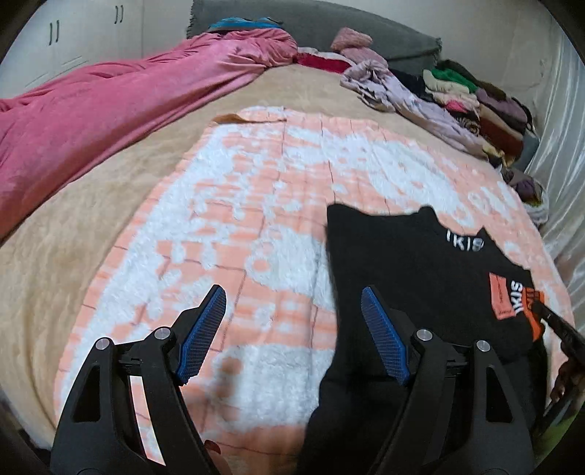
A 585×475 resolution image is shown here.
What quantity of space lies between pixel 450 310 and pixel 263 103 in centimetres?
60.4

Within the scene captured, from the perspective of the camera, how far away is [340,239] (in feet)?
0.71

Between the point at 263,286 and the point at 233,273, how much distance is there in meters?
0.03

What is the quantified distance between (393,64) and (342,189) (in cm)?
179.1

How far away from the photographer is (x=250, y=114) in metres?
0.43

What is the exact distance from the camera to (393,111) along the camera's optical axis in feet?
2.26

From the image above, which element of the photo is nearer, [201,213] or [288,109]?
[201,213]

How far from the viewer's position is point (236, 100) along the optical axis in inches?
21.00

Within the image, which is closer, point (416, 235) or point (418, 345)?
point (418, 345)

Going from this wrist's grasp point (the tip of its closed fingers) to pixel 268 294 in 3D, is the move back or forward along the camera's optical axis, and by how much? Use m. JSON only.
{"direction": "forward", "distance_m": 0.055}

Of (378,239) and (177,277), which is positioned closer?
(177,277)

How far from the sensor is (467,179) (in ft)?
1.43

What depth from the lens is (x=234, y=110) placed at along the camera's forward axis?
18.91 inches

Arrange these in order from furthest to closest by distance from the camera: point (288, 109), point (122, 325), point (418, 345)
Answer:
point (288, 109) > point (122, 325) > point (418, 345)

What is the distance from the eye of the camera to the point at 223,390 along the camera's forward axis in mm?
128

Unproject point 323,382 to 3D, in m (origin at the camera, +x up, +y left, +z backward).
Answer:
(-0.110, -0.023, -0.138)

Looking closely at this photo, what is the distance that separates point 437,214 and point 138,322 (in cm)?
41.8

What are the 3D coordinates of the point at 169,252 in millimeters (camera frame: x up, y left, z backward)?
(-19, 121, -199)

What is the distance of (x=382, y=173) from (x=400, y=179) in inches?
1.43

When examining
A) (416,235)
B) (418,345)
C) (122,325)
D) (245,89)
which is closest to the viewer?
(418,345)

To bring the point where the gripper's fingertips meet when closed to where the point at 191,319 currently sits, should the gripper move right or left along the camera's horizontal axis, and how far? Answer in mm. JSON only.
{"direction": "left", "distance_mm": 42}

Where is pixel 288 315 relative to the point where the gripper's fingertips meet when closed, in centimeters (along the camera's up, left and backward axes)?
(-3.2, 0.3, -4.2)

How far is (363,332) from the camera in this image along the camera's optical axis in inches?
6.11

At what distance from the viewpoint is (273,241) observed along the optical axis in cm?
22.3

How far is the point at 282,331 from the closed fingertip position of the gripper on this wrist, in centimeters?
5.4

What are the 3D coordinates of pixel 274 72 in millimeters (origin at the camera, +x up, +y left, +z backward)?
(787, 86, -897)

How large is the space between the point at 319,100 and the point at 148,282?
679 mm
